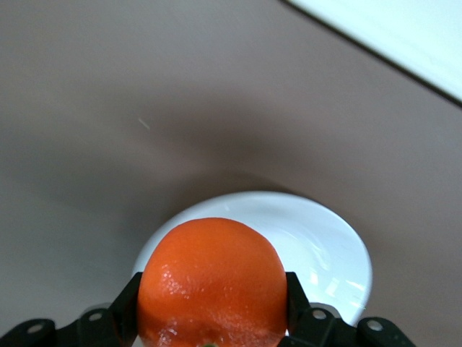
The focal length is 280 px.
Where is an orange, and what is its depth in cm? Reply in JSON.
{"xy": [214, 285], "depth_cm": 11.3}
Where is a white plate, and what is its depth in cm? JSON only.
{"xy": [316, 245], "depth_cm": 27.1}
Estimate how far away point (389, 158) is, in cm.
25.4
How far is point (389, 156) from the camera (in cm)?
25.3
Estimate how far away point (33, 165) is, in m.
0.232
